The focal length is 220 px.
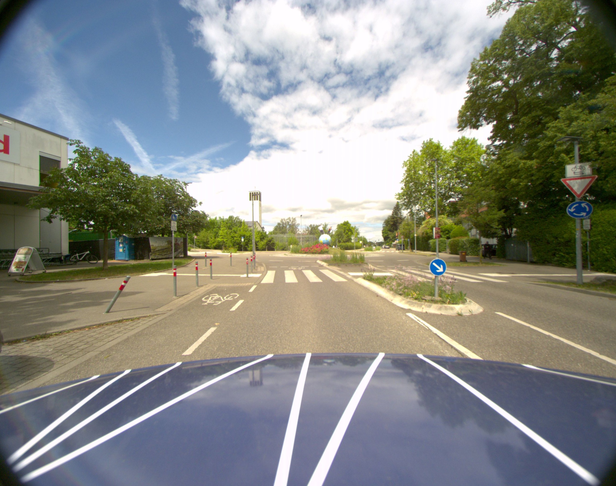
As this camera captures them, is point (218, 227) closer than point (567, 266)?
No

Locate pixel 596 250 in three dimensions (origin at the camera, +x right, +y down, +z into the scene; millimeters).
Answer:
(15076, 237, 11341)

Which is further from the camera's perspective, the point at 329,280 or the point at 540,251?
the point at 540,251

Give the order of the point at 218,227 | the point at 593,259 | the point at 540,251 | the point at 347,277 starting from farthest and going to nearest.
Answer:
the point at 218,227, the point at 540,251, the point at 593,259, the point at 347,277

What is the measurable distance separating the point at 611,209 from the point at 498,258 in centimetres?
918

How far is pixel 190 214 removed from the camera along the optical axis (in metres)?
23.1

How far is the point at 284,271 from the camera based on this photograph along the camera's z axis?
518 inches

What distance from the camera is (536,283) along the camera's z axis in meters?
8.85

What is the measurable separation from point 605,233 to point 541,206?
165 inches

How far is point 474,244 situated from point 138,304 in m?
31.0

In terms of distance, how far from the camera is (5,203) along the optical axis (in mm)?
14011

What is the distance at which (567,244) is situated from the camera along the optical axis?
1302 cm

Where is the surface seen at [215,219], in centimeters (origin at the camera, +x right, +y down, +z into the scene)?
(-2499, -694, 5778)

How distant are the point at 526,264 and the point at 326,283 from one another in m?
17.2

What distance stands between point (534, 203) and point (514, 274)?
934 centimetres

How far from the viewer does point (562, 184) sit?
24.9 ft

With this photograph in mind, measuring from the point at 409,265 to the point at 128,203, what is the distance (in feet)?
63.2

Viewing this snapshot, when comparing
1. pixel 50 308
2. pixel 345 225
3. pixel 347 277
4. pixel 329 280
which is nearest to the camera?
pixel 50 308

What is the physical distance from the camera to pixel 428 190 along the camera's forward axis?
4882cm

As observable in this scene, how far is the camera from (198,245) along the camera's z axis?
50782 millimetres

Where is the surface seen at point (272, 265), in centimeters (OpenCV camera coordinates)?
(-273, 154, 1616)

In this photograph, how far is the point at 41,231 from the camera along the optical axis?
53.6 ft

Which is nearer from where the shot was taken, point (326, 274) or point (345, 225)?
point (326, 274)
